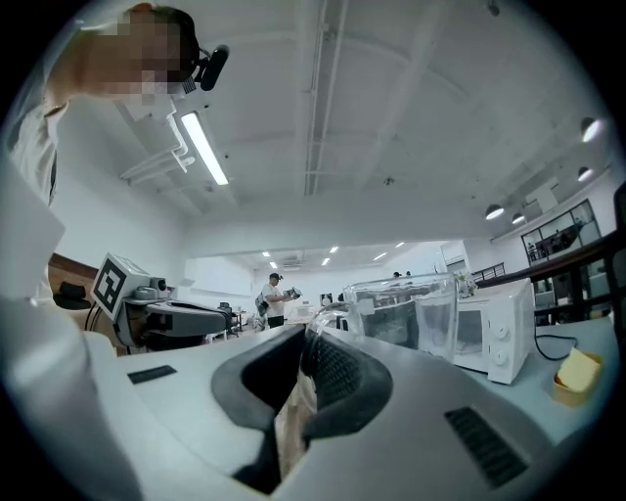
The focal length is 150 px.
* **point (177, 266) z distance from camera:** 2.54 meters
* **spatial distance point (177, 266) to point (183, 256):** 0.28 meters
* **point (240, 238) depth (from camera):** 2.94 meters
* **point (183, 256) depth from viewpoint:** 2.73 meters
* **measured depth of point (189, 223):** 2.93 meters
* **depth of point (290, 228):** 3.05 meters
